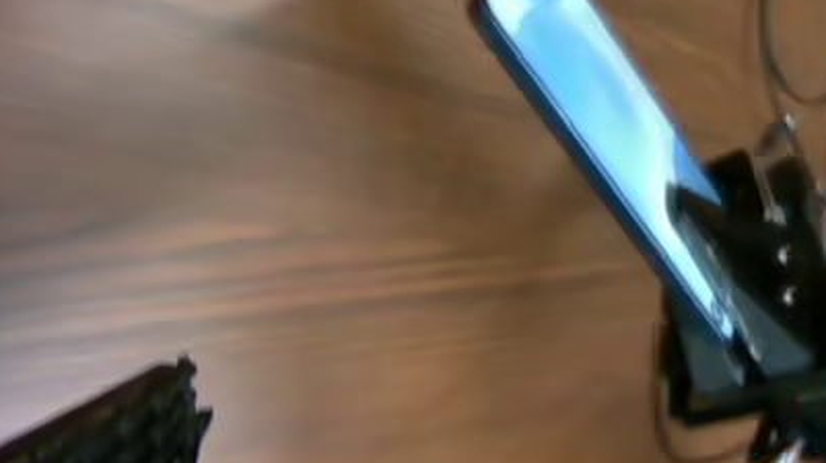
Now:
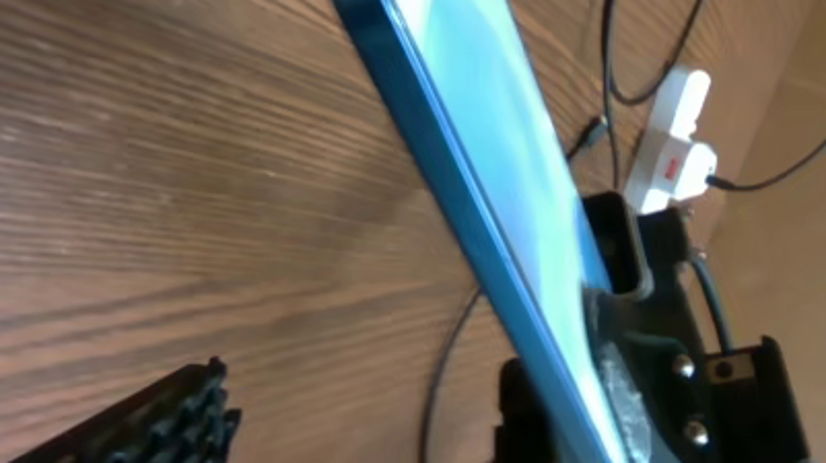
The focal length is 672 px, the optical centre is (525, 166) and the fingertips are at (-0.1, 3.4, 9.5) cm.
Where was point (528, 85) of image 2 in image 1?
[619, 65]
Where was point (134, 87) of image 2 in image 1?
[411, 124]
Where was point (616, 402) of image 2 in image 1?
[696, 257]
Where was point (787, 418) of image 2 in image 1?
out of view
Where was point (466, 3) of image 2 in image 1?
[560, 21]
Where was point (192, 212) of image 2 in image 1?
[452, 204]
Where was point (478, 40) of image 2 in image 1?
[570, 41]
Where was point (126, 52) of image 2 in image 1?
[405, 103]
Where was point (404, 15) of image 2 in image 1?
[508, 32]
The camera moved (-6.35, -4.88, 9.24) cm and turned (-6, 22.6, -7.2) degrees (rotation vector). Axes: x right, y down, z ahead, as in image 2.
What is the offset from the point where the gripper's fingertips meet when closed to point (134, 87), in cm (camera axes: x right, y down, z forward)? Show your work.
Same point in image 1: (411, 124)
Lens distortion: small
With the camera's turn undone = (411, 124) rotated by (6, -22.6, 7.2) degrees = (111, 3)
Parallax in y = 3 − 87 = -84 px
Pixels from centre = 3 − 166 = -163 px
Depth = (focal length × move down − pixels from centre × move ahead) / parallax = (672 × (-4.88) − (-163) × 9.24) / (-84) = (-3279.36 − (-1506.12)) / (-84) = -1773.24 / (-84) = 21.1 cm
Right of the camera = (x − centre x) × depth / focal length = (134 − 525) × 21.1 / 672 = -12.3 cm
Down from the camera = (y − centre y) × depth / focal length = (87 − 166) × 21.1 / 672 = -2.5 cm
Offset = (right, down, depth) − fingertips = (-12.3, -2.5, 21.1) − (-0.1, 3.4, 9.5) = (-12.2, -5.9, 11.6) cm
Would closing now pinch that exact spot? no
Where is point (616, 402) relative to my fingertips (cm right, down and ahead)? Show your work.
Same point in image 1: (696, 257)
Lens distortion: small
With the camera's turn undone = (696, 257) rotated by (6, -22.6, 7.2) degrees = (419, 188)
Parallax in y = 188 − 402 = -214 px
Pixels from centre = 188 − 166 = 22 px
Depth = (focal length × move down − pixels from centre × move ahead) / parallax = (672 × (-4.88) − 22 × 9.24) / (-214) = (-3279.36 − 203.28) / (-214) = -3482.64 / (-214) = 16.3 cm
Right of the camera = (x − centre x) × depth / focal length = (616 − 525) × 16.3 / 672 = 2.2 cm
Down from the camera = (y − centre y) × depth / focal length = (402 − 166) × 16.3 / 672 = 5.7 cm
Offset = (right, down, depth) − fingertips = (2.2, 5.7, 16.3) − (-0.1, 3.4, 9.5) = (2.3, 2.3, 6.8) cm
Would closing now pinch that exact spot? no
